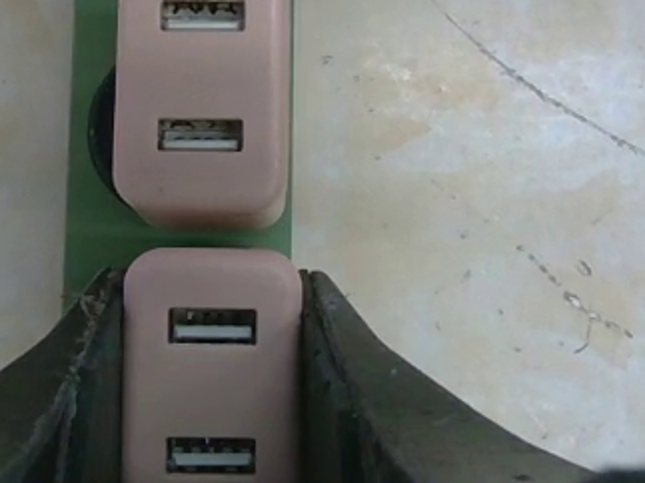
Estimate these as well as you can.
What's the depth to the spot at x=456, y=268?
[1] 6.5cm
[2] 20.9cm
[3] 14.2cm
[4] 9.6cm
[2]
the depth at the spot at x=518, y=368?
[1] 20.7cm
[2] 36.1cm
[1]
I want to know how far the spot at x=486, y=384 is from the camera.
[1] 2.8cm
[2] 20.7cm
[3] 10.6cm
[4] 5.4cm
[2]
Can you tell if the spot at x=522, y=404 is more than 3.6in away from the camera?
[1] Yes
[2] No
[1]
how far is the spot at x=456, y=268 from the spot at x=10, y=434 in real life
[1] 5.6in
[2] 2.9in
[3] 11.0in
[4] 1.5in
[1]
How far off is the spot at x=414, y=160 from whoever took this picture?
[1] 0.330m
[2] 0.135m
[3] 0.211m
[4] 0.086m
[3]
